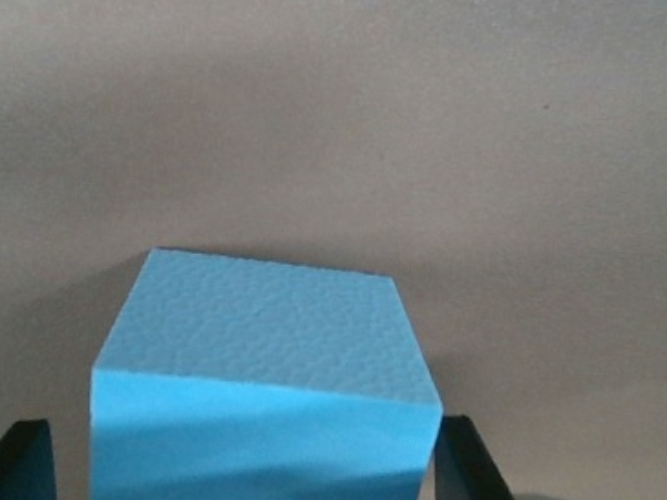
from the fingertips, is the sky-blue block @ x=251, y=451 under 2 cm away no
